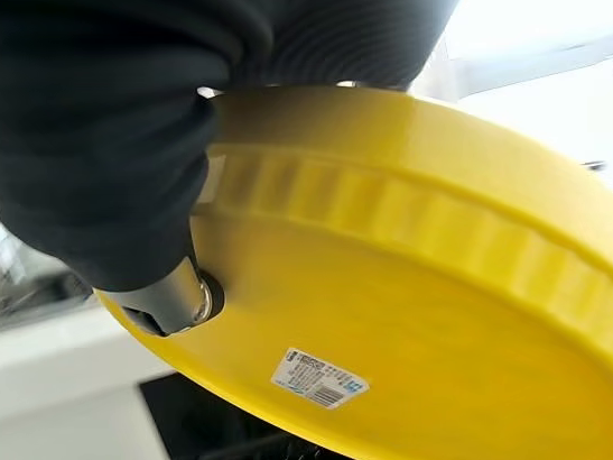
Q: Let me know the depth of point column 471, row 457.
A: 0.18 m
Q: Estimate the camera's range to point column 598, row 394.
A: 0.10 m
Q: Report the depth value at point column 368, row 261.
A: 0.08 m
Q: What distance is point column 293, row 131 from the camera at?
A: 0.08 m
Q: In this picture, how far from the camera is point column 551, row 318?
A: 0.07 m
